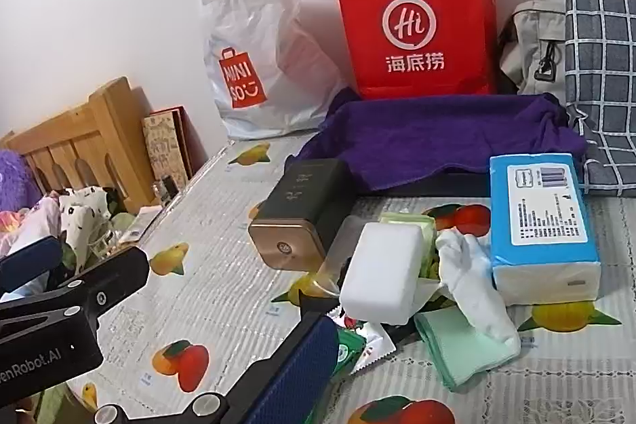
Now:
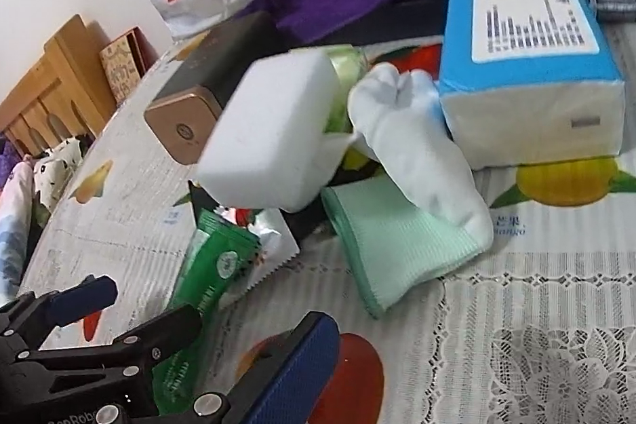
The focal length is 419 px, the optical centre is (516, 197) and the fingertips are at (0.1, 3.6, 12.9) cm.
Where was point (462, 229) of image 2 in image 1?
[503, 344]
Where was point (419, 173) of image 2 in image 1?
[481, 311]
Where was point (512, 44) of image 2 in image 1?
[535, 233]
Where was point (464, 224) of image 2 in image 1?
[504, 341]
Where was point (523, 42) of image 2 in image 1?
[542, 232]
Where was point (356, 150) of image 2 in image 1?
[439, 292]
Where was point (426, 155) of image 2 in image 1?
[485, 301]
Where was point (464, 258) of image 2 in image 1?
[503, 360]
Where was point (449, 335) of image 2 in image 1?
[494, 402]
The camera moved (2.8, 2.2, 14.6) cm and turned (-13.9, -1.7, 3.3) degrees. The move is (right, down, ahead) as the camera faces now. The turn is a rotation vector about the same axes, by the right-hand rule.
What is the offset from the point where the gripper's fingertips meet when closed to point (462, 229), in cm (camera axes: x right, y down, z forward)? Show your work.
Same point in image 1: (503, 344)
Lens distortion: small
Without the rotation = (503, 344) rotated by (13.9, 1.7, -3.3) degrees = (521, 237)
Parallax in x = 521 − 462 = 59 px
Pixels from centre = 521 − 516 = 5 px
Depth = (focal length × move right − pixels from centre × move ahead) / parallax = (419 × 2.8 − 5 × 14.6) / 59 = (1173.2 − 73) / 59 = 1100.2 / 59 = 18.6 cm
Right of the camera = (x − centre x) × depth / focal length = (462 − 516) × 18.6 / 419 = -2.4 cm
Down from the camera = (y − centre y) × depth / focal length = (229 − 197) × 18.6 / 419 = 1.4 cm
Offset = (right, down, depth) − fingertips = (-2.4, 1.4, 18.6) − (0.1, 3.6, 12.9) = (-2.5, -2.2, 5.7) cm
Between the fingers? no
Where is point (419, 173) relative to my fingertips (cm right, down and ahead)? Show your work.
Same point in image 1: (481, 311)
Lens distortion: small
Without the rotation = (481, 311) rotated by (13.9, 1.7, -3.3) degrees = (498, 208)
Parallax in x = 498 − 419 = 79 px
Pixels from centre = 498 − 516 = -18 px
Depth = (focal length × move right − pixels from centre × move ahead) / parallax = (419 × 2.8 − (-18) × 14.6) / 79 = (1173.2 − (-262.8)) / 79 = 1436 / 79 = 18.2 cm
Right of the camera = (x − centre x) × depth / focal length = (419 − 516) × 18.2 / 419 = -4.2 cm
Down from the camera = (y − centre y) × depth / focal length = (173 − 197) × 18.2 / 419 = -1.0 cm
Offset = (right, down, depth) − fingertips = (-4.2, -1.0, 18.2) − (0.1, 3.6, 12.9) = (-4.3, -4.6, 5.3) cm
Between the fingers? no
